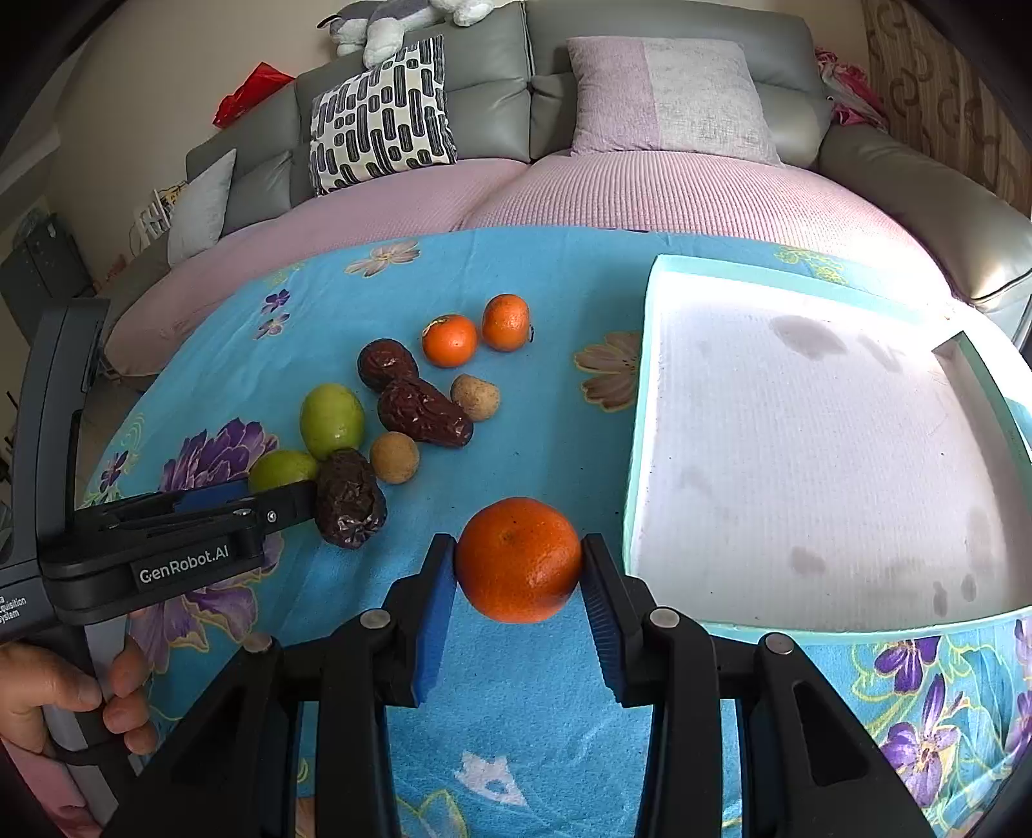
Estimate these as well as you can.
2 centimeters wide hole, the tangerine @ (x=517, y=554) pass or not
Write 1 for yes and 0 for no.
0
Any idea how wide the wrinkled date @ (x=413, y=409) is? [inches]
Approximately 1.1 inches
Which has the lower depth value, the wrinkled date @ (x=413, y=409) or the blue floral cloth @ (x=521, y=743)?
The blue floral cloth
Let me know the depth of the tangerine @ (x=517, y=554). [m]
Approximately 0.104 meters
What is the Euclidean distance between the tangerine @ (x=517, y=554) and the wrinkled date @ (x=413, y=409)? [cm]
Approximately 11.4 centimeters
